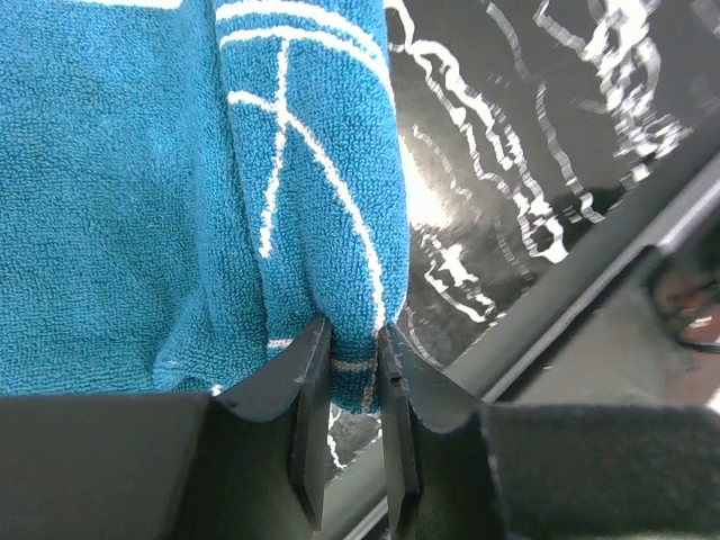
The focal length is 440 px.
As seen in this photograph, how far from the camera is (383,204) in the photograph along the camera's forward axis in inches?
5.03

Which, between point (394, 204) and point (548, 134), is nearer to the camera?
point (394, 204)

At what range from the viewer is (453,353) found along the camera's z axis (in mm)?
232

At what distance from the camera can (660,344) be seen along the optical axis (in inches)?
11.12

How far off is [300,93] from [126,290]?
96 mm

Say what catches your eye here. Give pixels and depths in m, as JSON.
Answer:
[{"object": "cloth", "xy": [305, 168], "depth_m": 0.128}]

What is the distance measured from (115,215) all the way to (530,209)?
0.205 m

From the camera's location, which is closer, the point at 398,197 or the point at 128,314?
the point at 398,197

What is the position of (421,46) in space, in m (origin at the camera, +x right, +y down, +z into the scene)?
(0.030, -0.114, 0.219)

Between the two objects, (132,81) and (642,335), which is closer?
(132,81)

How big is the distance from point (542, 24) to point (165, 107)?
0.689ft

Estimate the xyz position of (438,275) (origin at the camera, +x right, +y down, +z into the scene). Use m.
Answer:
(0.039, 0.000, 0.227)

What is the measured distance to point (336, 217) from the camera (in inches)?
4.92

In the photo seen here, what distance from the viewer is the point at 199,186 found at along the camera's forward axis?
152mm

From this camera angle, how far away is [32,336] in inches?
5.89

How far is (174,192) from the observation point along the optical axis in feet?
0.531

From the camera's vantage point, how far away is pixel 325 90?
4.92 inches

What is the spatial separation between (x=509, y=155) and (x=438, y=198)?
0.051 m
